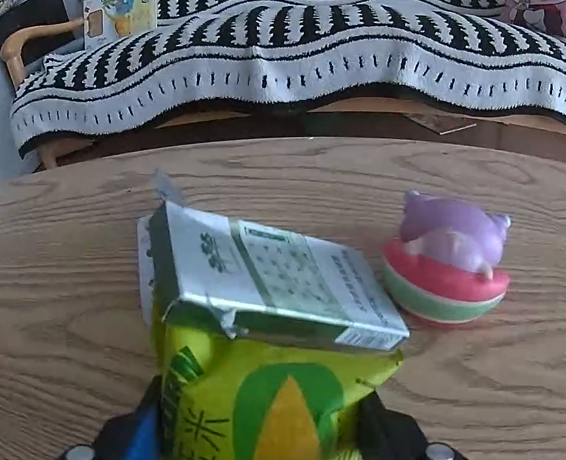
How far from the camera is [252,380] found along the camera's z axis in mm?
90

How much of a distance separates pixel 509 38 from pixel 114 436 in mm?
925

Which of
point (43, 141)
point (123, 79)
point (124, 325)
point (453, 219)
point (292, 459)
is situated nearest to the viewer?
point (292, 459)

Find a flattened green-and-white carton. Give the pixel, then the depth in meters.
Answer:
(276, 277), 0.117 meters

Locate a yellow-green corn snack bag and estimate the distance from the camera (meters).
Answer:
(258, 434), 0.083 meters

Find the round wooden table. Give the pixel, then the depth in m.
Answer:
(559, 410), 0.115 m

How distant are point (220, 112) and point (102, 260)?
0.640 m

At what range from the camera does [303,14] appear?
0.737 metres

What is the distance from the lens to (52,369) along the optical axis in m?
0.156

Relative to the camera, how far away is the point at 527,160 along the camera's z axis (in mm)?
266

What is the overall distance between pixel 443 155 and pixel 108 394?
0.282 meters

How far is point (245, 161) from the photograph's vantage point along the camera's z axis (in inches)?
11.33

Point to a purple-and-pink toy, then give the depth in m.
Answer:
[448,259], 0.139 m

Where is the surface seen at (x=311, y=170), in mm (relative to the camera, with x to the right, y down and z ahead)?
(21, -44, 268)

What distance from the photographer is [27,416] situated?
135 mm

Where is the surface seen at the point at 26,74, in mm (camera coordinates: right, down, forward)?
(-745, -510, 841)

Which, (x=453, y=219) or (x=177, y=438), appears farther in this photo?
(x=453, y=219)

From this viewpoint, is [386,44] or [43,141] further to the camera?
[43,141]

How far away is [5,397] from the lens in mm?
143

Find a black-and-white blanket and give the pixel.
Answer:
(319, 50)

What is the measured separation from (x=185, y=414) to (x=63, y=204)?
267 mm

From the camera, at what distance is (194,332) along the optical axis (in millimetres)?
99
